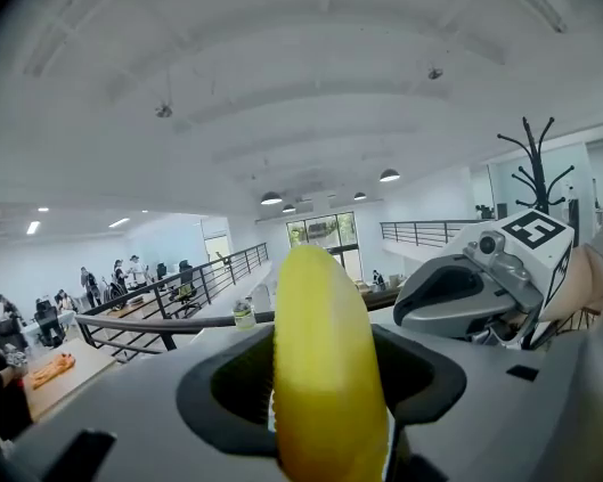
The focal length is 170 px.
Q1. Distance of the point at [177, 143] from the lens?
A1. Looks like 2.73 m.

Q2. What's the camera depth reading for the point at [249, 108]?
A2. 2.57 m, roughly.

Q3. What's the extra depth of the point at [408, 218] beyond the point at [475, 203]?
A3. My estimate is 2.63 m.

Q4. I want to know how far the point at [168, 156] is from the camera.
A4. About 2.64 m.

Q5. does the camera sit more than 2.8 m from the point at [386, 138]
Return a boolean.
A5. True

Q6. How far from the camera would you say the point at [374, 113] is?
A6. It's roughly 2.97 m from the lens.

